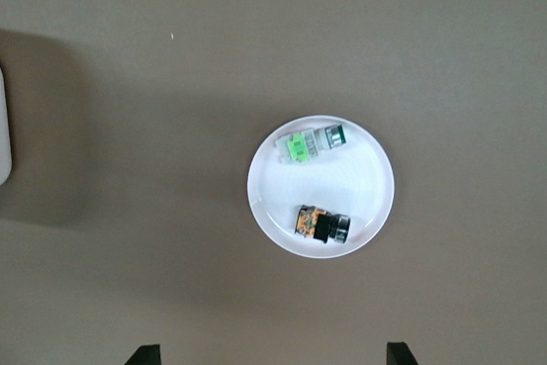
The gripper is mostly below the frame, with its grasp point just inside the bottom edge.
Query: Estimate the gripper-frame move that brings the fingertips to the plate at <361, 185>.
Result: right: 92 millimetres; up: 55 millimetres; forward: 326 millimetres
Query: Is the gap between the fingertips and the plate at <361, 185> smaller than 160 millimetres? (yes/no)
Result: no
